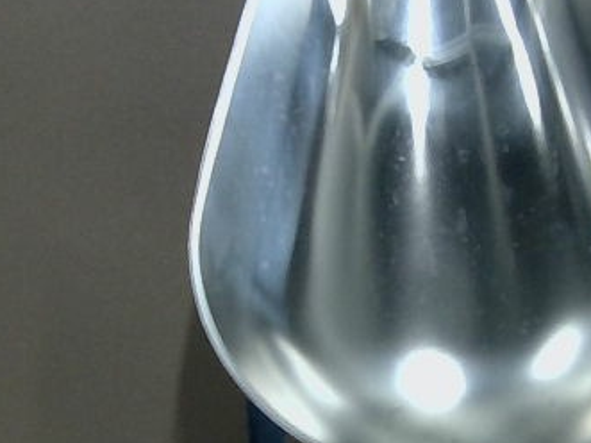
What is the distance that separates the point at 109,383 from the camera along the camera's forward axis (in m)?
0.190

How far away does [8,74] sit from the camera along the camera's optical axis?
214mm

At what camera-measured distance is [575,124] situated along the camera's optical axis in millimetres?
165

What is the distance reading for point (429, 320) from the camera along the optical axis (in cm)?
15.4

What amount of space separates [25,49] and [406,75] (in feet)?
0.319

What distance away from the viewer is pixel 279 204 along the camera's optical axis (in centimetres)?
16.2

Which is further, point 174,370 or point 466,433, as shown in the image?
point 174,370

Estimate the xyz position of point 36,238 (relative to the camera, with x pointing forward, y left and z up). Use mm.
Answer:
(201, 60, -4)

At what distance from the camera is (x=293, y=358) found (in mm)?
149

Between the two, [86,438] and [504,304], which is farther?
[86,438]

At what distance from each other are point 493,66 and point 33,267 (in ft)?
0.375

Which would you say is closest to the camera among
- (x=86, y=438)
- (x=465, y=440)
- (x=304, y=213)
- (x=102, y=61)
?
(x=465, y=440)

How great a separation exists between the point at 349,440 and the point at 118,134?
10.3 cm

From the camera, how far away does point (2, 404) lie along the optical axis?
19.0 centimetres

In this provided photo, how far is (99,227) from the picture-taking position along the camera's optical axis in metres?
0.201

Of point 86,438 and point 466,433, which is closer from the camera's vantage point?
point 466,433

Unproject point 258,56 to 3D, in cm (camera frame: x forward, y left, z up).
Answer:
(17.1, 0.7, 3.3)

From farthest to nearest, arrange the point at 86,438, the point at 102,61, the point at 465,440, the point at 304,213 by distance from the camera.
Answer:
1. the point at 102,61
2. the point at 86,438
3. the point at 304,213
4. the point at 465,440

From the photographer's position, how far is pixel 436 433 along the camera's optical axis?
0.450 ft

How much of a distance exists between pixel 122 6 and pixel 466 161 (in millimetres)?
100

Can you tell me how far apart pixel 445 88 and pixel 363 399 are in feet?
0.235

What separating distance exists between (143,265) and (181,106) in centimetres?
4.0

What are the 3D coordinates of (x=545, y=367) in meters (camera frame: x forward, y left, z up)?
(0.142, -0.044, -0.026)
